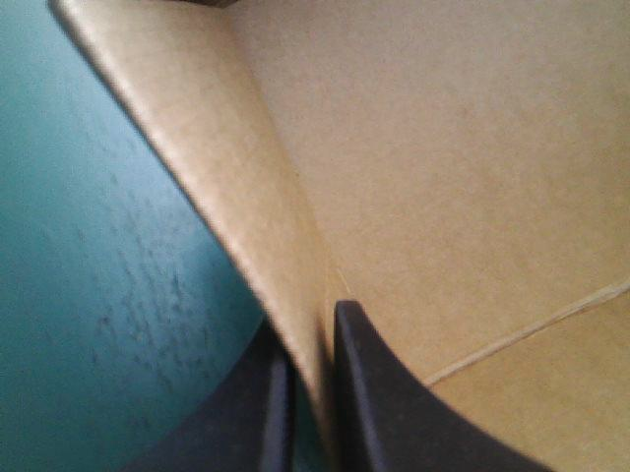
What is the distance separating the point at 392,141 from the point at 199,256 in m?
0.137

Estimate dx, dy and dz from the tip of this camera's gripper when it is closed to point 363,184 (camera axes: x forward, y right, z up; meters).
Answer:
(0.075, 0.020, 0.043)

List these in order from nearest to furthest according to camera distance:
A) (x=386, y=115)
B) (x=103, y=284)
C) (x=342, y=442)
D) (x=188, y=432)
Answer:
1. (x=188, y=432)
2. (x=342, y=442)
3. (x=386, y=115)
4. (x=103, y=284)

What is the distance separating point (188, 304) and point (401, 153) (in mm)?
146

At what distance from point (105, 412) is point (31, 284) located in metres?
0.077

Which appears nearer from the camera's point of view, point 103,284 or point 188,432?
point 188,432

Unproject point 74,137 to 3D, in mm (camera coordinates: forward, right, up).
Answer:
(290, -139, 44)

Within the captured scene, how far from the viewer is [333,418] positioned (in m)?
0.100

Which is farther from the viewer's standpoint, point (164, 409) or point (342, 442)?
point (164, 409)

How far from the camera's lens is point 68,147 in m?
0.287

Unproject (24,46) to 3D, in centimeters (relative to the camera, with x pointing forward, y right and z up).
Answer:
(30.3, -17.7, 10.2)

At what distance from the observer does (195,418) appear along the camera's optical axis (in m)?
0.072

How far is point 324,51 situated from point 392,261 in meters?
0.088

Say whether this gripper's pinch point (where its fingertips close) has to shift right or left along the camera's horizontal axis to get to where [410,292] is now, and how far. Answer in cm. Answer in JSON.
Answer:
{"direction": "right", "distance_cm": 4.1}

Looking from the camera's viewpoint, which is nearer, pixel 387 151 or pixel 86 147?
pixel 387 151

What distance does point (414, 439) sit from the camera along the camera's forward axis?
6.5cm

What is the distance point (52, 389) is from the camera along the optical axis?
24.3cm

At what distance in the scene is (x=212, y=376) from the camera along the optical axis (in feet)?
0.845

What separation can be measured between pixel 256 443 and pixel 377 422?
0.057ft

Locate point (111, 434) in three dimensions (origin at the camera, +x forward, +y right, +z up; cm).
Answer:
(24.1, -9.8, -10.9)

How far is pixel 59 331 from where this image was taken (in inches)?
9.93

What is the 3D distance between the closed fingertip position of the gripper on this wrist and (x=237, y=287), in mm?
160

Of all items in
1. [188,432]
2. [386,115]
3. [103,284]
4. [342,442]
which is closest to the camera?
[188,432]

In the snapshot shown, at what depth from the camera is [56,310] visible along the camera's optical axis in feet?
0.838

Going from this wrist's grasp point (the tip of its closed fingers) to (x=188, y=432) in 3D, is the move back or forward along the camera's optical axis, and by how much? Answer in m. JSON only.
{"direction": "back", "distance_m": 0.052}

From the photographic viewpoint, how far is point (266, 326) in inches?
4.04

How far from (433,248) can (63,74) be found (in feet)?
0.812
